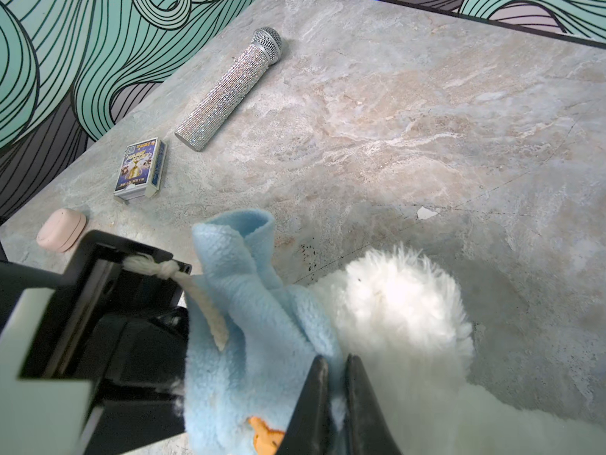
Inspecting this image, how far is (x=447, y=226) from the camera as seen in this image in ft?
0.839

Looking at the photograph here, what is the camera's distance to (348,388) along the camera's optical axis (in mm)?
78

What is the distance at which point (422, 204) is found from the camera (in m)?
0.274

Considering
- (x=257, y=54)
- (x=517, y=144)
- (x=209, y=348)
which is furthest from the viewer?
(x=257, y=54)

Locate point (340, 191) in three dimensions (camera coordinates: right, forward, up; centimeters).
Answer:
(4.9, 31.4, 4.2)

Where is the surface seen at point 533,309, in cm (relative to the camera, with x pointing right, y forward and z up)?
(20.5, 20.4, -6.9)

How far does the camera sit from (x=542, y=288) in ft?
0.679

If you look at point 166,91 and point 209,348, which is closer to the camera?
point 209,348

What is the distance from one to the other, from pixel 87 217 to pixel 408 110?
502 mm

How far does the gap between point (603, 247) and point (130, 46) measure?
75.8 cm

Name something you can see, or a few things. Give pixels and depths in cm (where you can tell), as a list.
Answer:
- pale pink case [62, 228]: 40.7 cm
- white drawstring [197, 300]

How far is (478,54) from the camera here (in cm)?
33.3

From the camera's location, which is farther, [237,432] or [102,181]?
[102,181]

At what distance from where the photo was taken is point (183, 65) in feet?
1.790

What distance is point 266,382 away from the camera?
0.101 metres

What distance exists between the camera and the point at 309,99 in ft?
1.304

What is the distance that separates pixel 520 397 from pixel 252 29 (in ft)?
2.194

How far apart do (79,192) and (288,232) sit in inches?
15.17
